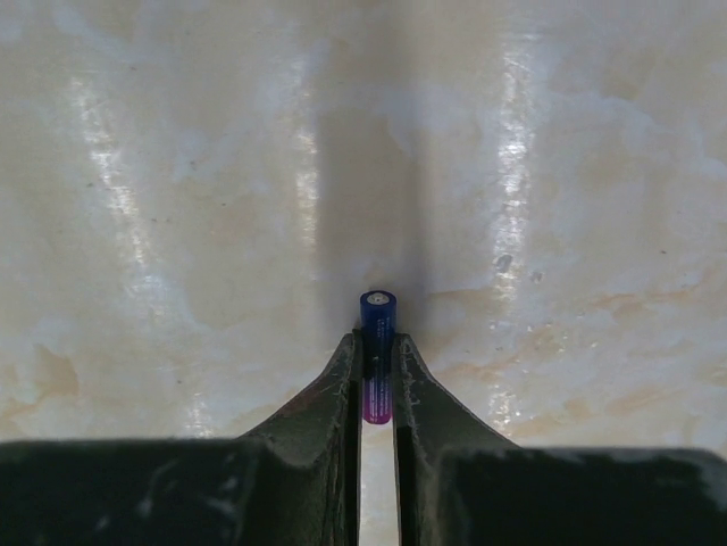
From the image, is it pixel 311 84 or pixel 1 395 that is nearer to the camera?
pixel 311 84

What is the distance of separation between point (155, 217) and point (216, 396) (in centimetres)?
6.3

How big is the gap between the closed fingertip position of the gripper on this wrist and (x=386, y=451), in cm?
4.9

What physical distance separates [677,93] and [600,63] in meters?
0.021

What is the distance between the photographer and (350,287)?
144 millimetres

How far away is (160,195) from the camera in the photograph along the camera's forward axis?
135 mm

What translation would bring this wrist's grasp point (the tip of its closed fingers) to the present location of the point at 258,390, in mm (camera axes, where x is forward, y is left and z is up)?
(15, 40, -17)

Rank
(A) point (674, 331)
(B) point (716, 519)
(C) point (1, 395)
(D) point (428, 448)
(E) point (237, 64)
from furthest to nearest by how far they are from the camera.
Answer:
1. (C) point (1, 395)
2. (A) point (674, 331)
3. (E) point (237, 64)
4. (D) point (428, 448)
5. (B) point (716, 519)

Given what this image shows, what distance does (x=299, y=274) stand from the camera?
0.143m

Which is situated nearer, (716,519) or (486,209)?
(716,519)

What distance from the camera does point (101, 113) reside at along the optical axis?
0.125 metres

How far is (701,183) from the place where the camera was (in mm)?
123

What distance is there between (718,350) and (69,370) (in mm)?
208

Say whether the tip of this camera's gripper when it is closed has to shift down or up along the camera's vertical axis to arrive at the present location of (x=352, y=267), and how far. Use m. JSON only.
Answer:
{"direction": "up", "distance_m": 0.023}

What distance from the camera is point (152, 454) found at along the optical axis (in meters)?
0.035

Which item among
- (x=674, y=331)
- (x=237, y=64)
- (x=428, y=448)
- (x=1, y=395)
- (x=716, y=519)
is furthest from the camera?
(x=1, y=395)

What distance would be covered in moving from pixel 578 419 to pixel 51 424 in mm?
183

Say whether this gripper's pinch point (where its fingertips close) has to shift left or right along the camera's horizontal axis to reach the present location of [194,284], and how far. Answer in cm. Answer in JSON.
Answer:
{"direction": "left", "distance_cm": 5.4}

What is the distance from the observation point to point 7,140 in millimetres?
130

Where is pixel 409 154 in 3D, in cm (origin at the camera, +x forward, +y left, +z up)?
(12.5, -1.2, 3.0)

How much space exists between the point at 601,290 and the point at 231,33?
11.9cm

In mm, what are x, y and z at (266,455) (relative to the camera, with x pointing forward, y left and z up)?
(38, 7, -14)

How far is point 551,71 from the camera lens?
114mm

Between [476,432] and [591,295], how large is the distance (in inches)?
3.21

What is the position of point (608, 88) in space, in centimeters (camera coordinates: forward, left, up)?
(11.4, -5.9, 4.4)

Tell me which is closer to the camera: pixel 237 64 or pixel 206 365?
pixel 237 64

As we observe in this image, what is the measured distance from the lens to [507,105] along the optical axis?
11.8cm
